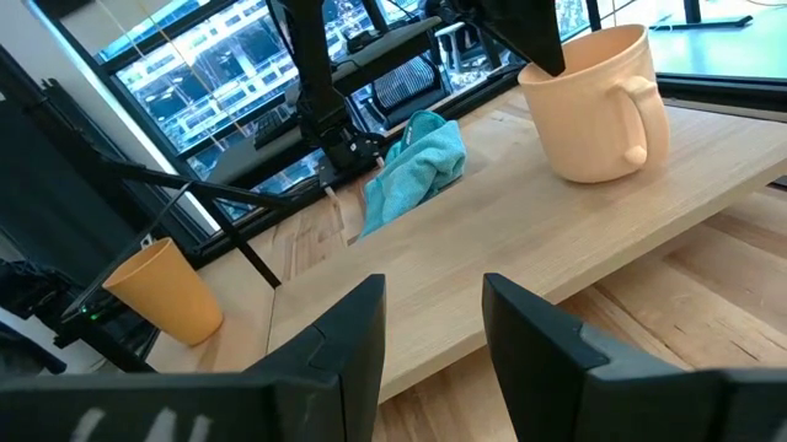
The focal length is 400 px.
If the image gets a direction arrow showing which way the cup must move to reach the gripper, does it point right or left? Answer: Left.
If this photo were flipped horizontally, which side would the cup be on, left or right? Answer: Left.
